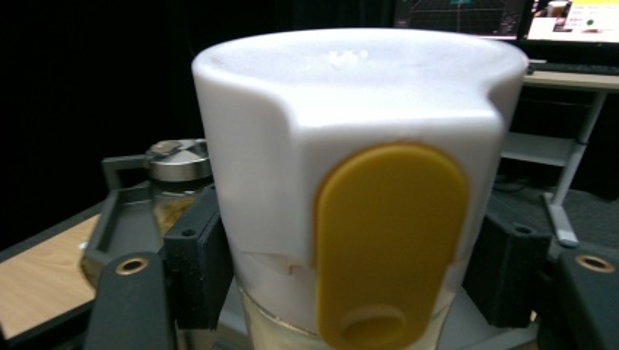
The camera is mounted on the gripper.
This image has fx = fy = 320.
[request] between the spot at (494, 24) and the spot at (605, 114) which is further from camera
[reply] the spot at (605, 114)
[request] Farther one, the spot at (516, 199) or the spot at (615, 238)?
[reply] the spot at (516, 199)
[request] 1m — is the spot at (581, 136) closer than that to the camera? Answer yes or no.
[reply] no
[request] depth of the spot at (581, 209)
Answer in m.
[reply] 1.87m
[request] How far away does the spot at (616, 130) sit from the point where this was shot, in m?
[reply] 1.80m
